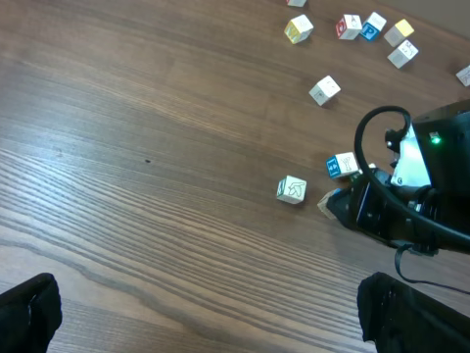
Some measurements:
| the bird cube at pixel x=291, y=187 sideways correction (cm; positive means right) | 10 |
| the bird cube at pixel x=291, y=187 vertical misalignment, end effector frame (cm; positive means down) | 13 |
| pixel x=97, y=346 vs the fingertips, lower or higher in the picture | lower |
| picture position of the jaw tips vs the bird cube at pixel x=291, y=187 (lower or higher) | lower |
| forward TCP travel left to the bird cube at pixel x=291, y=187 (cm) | 32 |
